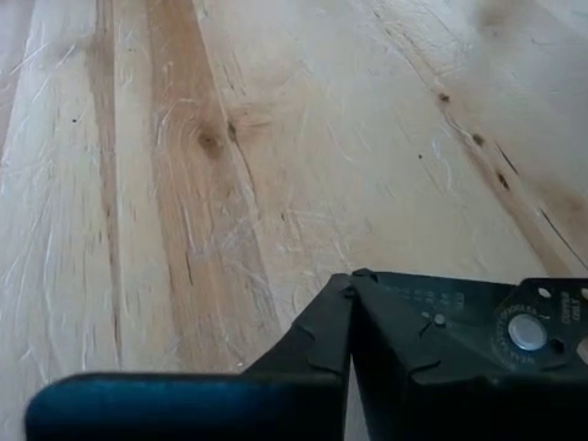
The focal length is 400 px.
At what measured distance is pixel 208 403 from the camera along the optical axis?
0.035 meters

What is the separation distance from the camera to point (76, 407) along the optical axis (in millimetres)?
36

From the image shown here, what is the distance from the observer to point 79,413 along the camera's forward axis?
0.117ft

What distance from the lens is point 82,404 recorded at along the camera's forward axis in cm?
3.5

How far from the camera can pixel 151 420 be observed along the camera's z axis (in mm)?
36

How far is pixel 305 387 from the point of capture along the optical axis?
0.112 ft
